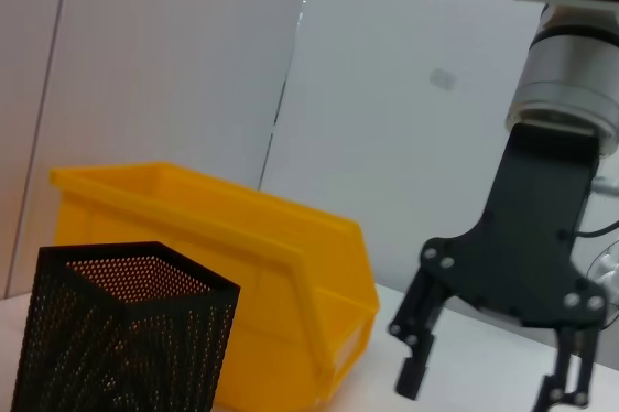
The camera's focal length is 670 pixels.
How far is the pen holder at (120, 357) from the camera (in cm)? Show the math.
Actual span ≈ 9.6 cm
Edges: (24, 338), (219, 373)
Span in the image = √((219 − 24)² + (373 − 338)²) = 198 px
Distance from the camera = focal length × actual span / span in the image = 670 × 9.6 / 198 = 32.5 cm
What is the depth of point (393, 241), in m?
0.856
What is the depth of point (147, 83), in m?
0.609
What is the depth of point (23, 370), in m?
0.335
